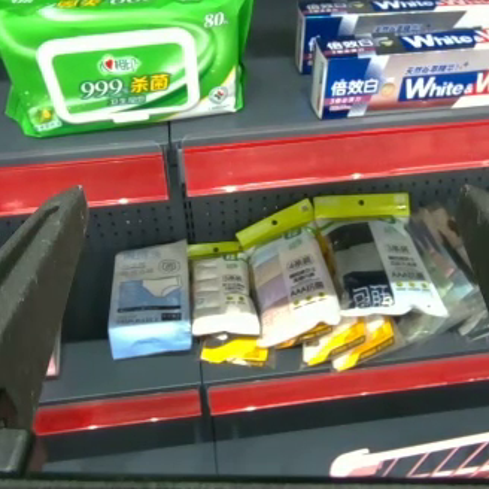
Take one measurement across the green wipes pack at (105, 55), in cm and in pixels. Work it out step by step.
Actual size ≈ 18.7 cm
Edges: (6, 66), (245, 41)
Apparent size = √((245 - 6)² + (66 - 41)²) = 240 px
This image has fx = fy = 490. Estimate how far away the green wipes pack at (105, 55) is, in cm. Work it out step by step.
Depth = focal length · actual size / apparent size = 490 · 18.7 / 240 = 38.2 cm
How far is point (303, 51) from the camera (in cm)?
48.8
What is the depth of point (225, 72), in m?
0.41
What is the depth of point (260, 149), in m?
0.42
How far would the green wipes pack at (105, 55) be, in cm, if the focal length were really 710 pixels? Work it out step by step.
Depth = focal length · actual size / apparent size = 710 · 18.7 / 240 = 55.3 cm
